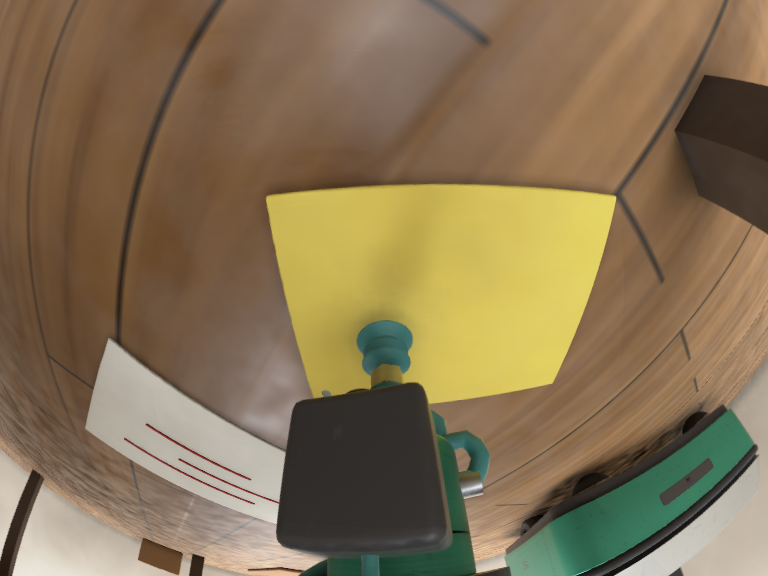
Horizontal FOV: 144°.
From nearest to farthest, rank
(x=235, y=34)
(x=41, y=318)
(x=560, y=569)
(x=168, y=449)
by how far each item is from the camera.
1. (x=235, y=34)
2. (x=41, y=318)
3. (x=168, y=449)
4. (x=560, y=569)

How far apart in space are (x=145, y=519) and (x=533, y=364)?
103.7 cm

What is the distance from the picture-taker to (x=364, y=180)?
11.6cm

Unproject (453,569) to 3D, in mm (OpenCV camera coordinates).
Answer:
(16, 64, 47)

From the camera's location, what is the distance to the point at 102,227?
0.364ft

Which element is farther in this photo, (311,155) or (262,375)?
(262,375)

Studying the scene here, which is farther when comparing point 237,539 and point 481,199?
point 237,539

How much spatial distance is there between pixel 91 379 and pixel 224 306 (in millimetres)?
191

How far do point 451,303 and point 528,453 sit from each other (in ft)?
0.777

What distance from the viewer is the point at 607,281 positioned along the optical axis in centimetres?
15.3

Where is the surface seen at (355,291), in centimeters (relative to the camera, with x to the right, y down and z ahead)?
(-1.3, 0.2, 14.0)

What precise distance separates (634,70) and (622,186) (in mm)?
64

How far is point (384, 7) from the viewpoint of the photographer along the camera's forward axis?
0.079 metres

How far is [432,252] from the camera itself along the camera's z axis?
0.434ft

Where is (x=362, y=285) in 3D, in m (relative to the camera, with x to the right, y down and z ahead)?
(-0.010, -0.001, 0.139)

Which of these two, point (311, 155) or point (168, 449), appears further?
point (168, 449)

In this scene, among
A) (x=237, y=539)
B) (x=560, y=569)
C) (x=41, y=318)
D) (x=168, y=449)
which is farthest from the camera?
(x=237, y=539)

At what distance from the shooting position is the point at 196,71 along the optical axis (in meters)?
0.084

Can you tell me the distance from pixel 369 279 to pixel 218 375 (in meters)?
0.120

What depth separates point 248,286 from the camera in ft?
0.451

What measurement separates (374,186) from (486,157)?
0.158 ft

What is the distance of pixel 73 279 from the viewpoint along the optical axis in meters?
0.123

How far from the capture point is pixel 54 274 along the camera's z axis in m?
0.119
